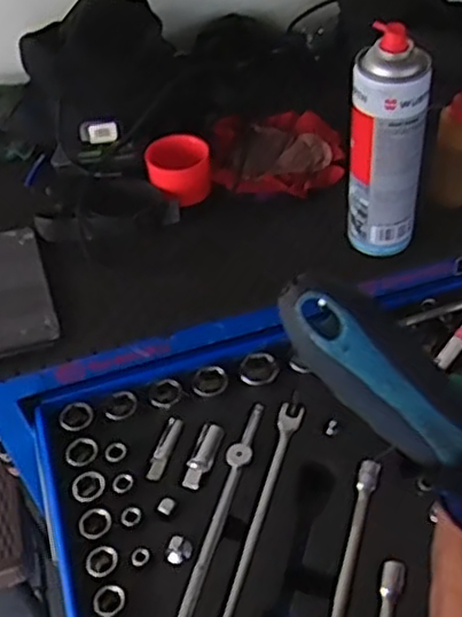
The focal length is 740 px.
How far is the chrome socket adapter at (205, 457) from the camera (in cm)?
67.4
